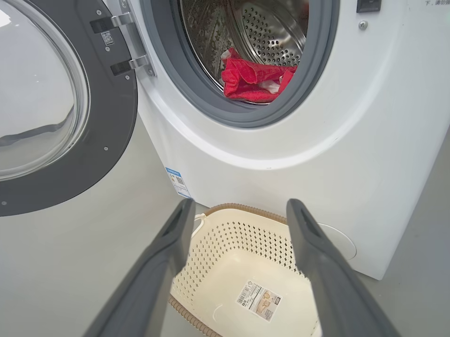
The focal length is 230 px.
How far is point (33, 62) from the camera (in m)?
0.328
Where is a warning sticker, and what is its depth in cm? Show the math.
Pixel: (259, 300)
Endpoints: (241, 291), (275, 309)
Size in the image = √((275 − 241)² + (309 − 291)²) = 38 px
Actual size ≈ 7.0 cm
Depth = focal length × actual size ÷ size in the image = 230 × 7.0 ÷ 38 = 42.4 cm
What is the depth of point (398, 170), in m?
0.263
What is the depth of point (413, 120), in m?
0.225
